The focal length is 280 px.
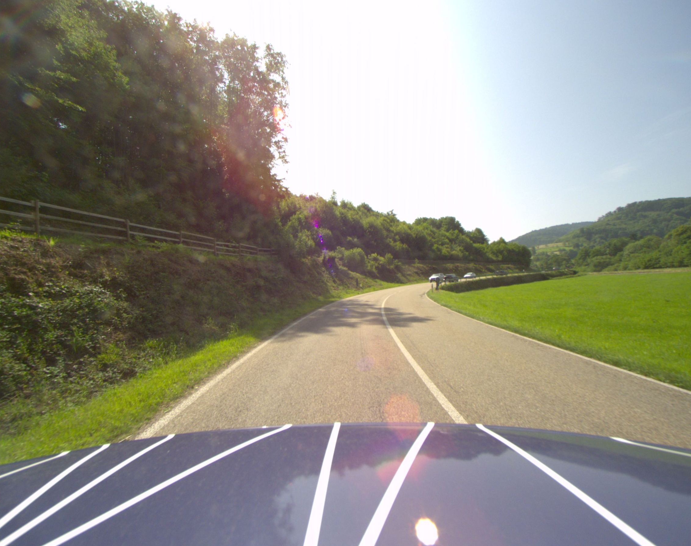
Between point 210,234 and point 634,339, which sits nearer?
point 634,339

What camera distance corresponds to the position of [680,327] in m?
13.6

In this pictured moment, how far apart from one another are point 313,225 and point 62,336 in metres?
47.9

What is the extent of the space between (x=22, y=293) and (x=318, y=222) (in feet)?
181

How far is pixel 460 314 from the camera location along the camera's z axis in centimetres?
1258

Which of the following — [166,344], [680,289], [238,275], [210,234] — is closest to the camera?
[166,344]

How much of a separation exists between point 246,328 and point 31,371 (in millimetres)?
5842

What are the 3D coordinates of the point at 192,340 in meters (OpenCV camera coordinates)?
(-4.50, 1.98, 7.92)

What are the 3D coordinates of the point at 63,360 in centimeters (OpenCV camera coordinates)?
(-555, 172, 521)

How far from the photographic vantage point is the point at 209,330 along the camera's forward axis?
9062 mm

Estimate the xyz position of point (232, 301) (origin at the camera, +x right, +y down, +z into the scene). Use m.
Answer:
(-5.01, 1.27, 12.07)

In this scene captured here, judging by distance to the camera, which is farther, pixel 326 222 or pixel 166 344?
pixel 326 222

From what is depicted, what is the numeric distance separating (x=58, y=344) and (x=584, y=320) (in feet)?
73.7

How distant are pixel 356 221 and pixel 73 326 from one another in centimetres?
6418

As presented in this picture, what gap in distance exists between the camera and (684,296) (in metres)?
22.9

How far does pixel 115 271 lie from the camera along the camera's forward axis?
26.4 feet

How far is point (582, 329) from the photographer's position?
12507 millimetres

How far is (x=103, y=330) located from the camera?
629cm

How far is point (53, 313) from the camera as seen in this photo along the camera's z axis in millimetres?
5644

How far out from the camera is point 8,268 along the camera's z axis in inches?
216

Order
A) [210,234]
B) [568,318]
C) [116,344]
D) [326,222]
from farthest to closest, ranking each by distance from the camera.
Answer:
[326,222] > [210,234] > [568,318] > [116,344]

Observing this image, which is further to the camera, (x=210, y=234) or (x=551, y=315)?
(x=210, y=234)

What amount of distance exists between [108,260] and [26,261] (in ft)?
8.30
